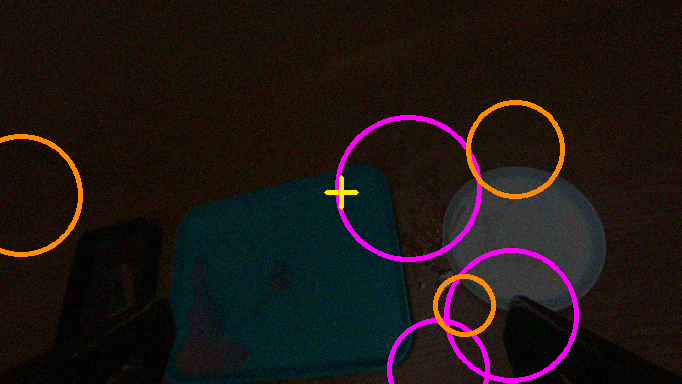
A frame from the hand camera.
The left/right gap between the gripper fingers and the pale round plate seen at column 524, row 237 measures 23.8 cm to the right.
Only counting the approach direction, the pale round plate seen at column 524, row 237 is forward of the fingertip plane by 30.7 cm.
